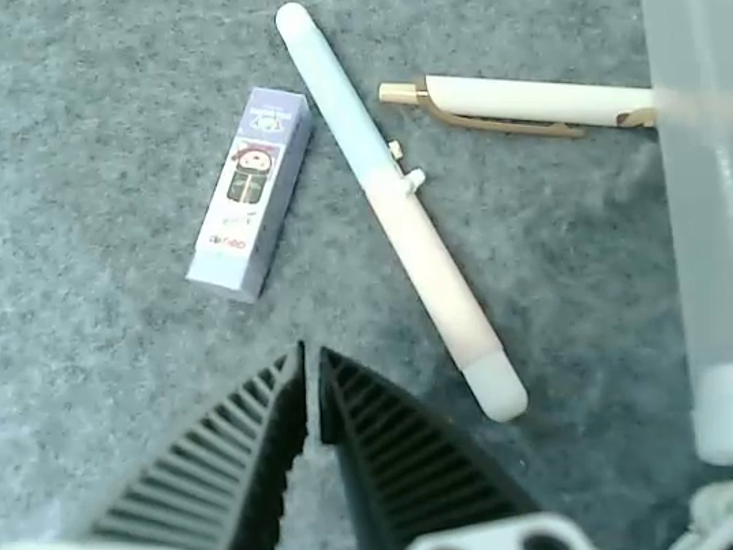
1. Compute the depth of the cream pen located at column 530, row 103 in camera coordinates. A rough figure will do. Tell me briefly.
The cream pen located at column 530, row 103 sits 16 cm from the camera.
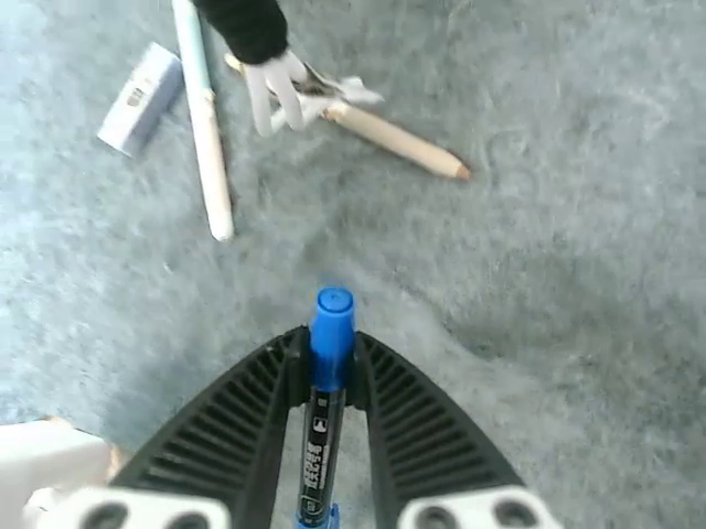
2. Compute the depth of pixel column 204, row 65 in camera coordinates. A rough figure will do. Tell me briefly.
Pixel column 204, row 65 sits 29 cm from the camera.
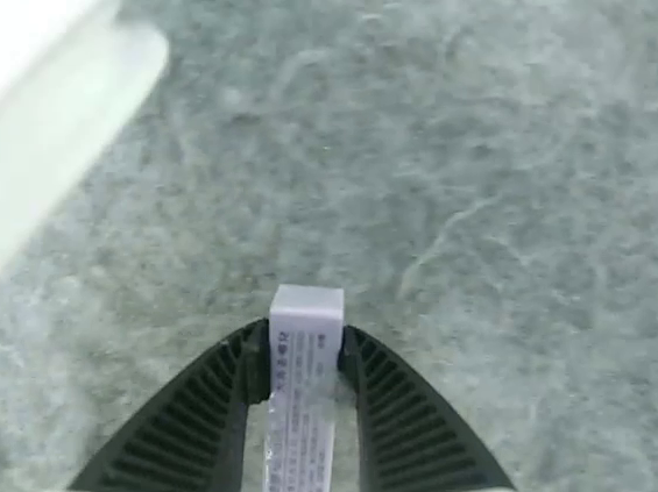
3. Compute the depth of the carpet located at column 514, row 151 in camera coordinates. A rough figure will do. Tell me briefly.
The carpet located at column 514, row 151 sits 17 cm from the camera.
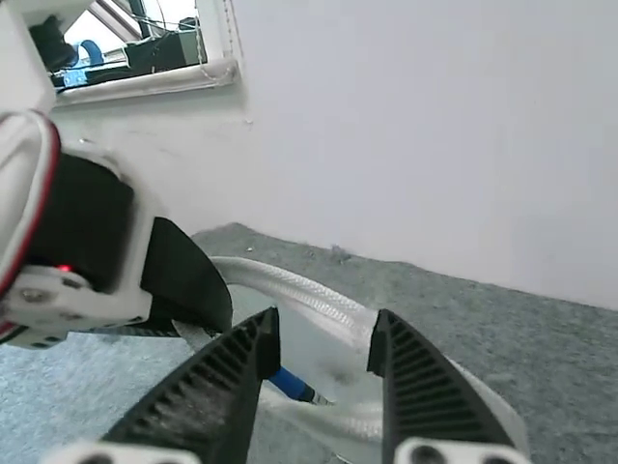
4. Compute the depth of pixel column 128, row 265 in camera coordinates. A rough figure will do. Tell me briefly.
Pixel column 128, row 265 sits 14 cm from the camera.
